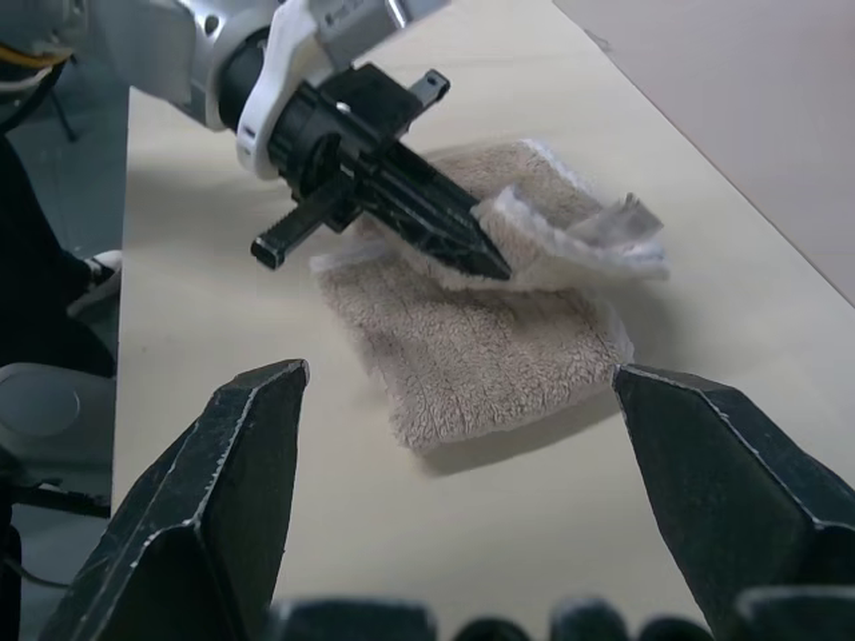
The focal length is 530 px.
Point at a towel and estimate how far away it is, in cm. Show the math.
Location: (473, 357)
Endpoints: (361, 356), (645, 209)
Apparent span = √((645 - 361)² + (356 - 209)²) = 320 px
True span ≈ 14.9 cm
Distance = focal length · true span / apparent span = 530 · 14.9 / 320 = 24.7 cm
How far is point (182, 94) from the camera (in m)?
0.238
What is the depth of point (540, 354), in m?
0.244
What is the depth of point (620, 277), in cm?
23.7
